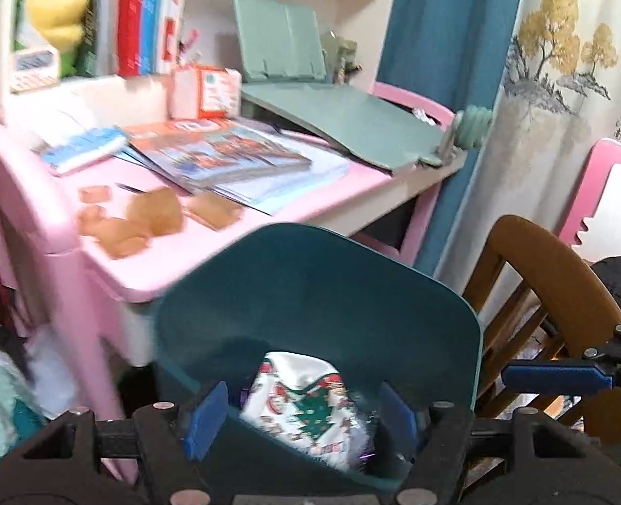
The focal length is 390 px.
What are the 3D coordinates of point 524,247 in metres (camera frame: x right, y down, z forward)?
(0.285, -0.013, 0.460)

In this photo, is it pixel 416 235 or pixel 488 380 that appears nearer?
pixel 488 380

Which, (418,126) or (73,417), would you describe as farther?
(418,126)

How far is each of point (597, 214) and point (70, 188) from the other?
1.199 meters

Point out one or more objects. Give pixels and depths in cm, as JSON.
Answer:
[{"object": "white Christmas-print bag", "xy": [303, 409], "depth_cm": 40.5}, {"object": "dark teal bin", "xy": [308, 285], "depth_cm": 39.8}, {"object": "wooden chair", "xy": [561, 280], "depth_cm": 38.8}]

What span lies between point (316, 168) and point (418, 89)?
2.738 ft

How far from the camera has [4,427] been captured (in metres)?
0.421

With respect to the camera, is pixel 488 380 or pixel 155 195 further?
pixel 488 380

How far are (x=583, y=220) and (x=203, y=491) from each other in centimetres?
118.2

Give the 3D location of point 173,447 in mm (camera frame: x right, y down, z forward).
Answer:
(-30, 41, 72)

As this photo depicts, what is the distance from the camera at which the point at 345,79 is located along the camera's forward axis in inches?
46.08

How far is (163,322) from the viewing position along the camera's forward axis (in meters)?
0.236

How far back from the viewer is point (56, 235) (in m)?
0.249

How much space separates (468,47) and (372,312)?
0.999 metres

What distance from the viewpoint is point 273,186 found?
0.419 meters

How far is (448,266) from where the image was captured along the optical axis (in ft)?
4.414

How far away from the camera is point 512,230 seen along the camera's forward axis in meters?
0.486

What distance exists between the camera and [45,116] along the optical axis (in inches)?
15.51
